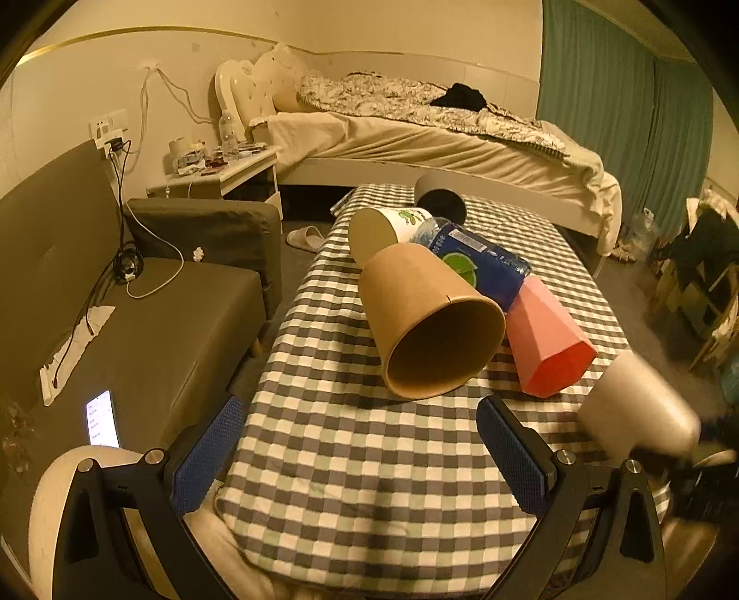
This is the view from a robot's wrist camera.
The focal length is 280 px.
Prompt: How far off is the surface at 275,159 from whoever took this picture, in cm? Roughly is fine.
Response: approx. 110 cm

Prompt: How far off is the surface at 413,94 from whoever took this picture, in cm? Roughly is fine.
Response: approx. 135 cm

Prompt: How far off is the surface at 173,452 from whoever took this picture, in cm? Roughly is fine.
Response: approx. 6 cm

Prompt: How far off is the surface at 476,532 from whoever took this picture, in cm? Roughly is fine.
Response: approx. 12 cm

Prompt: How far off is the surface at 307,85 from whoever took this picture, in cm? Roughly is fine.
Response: approx. 120 cm

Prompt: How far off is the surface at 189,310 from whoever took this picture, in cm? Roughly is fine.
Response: approx. 55 cm

